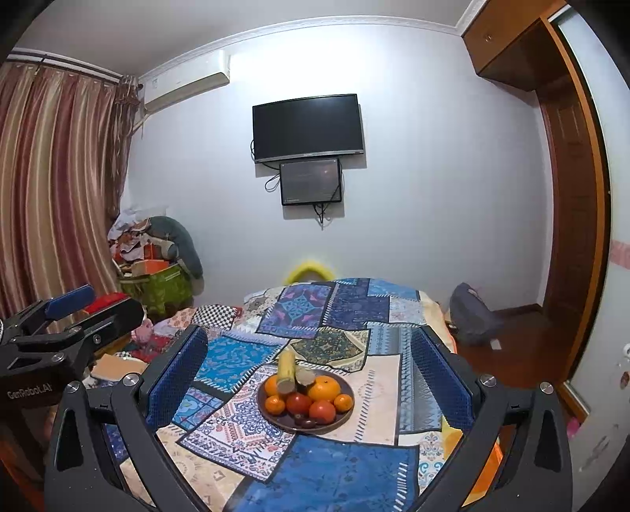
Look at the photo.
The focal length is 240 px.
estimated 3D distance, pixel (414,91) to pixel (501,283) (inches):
64.3
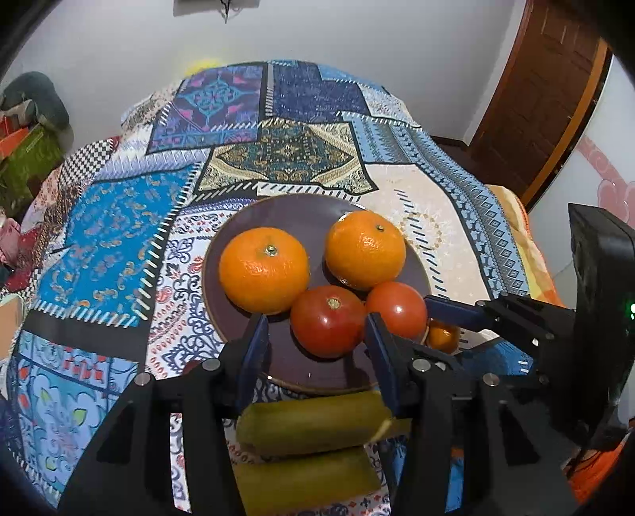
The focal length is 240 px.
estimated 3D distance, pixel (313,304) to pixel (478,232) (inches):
9.4
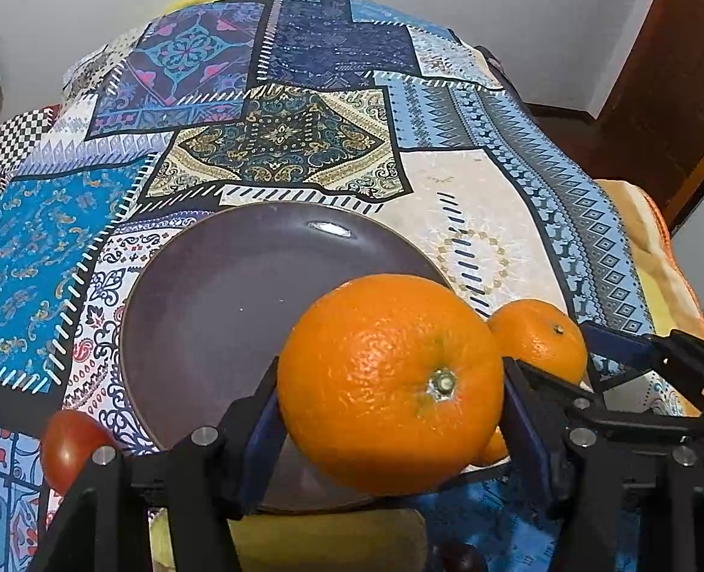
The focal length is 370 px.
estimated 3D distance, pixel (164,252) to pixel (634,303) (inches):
13.3
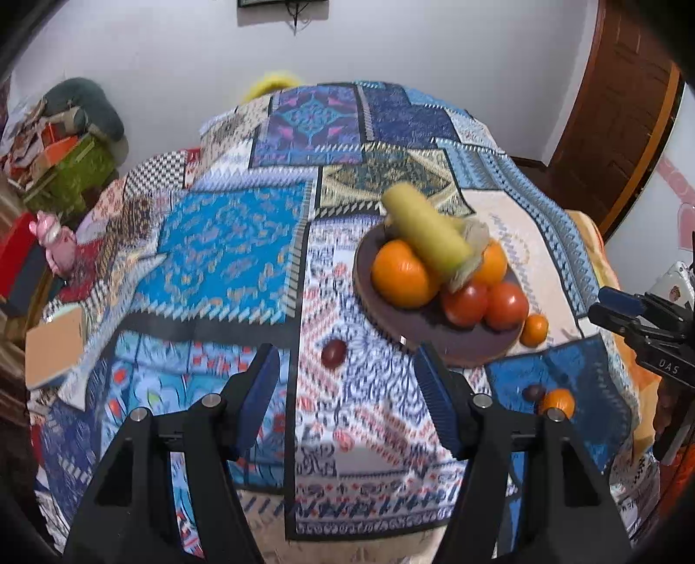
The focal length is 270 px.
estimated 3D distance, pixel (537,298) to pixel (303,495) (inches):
12.7
